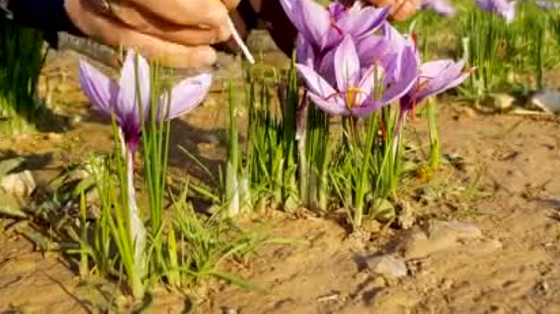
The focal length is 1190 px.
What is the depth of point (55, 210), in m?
0.89
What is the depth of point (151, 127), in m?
0.75
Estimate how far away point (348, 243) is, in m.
0.86
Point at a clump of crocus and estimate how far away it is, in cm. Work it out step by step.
Pixel: (136, 116)
Endpoints: (139, 56), (139, 279)
Apparent size = 279 - 56 = 223 px
Physical size ≈ 14.0 cm
Depth = focal length × physical size / apparent size = 1190 × 14.0 / 223 = 74.7 cm
